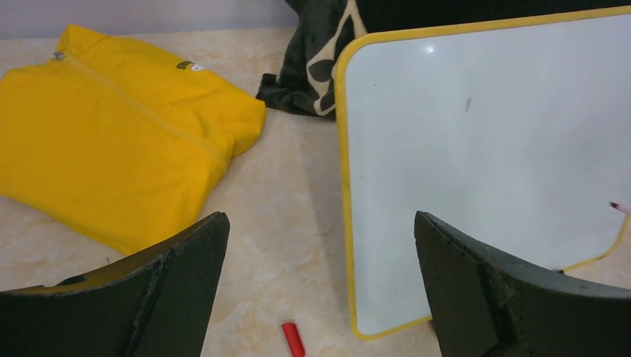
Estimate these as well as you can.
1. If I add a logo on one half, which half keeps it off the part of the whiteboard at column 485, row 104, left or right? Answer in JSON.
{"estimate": "left"}
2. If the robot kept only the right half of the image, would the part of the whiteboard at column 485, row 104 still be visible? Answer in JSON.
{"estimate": "yes"}
